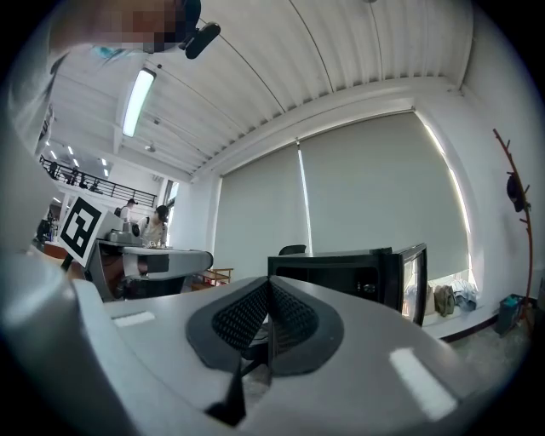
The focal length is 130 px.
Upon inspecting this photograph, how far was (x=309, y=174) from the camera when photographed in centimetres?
150.5

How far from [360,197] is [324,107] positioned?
116.4cm

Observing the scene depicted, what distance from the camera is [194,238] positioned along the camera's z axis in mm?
2320

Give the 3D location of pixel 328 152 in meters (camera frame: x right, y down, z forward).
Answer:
(0.690, -0.752, 1.403)

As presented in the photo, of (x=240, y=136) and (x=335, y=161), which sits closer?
(x=335, y=161)

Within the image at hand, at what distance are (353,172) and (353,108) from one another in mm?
816

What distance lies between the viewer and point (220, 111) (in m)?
1.431

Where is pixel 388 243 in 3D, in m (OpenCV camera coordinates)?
(1.081, 0.261, 0.932)

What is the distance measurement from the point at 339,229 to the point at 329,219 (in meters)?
0.151

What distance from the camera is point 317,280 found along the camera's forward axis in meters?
0.595

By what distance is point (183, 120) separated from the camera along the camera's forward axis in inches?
56.38

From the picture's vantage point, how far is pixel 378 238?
0.992m

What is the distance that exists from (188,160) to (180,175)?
57.4 centimetres

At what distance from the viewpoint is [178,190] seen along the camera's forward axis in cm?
347.1

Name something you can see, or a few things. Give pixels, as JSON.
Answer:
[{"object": "fridge", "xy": [341, 271]}]

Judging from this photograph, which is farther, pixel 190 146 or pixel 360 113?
pixel 190 146

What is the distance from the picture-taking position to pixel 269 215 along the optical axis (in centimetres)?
171.2
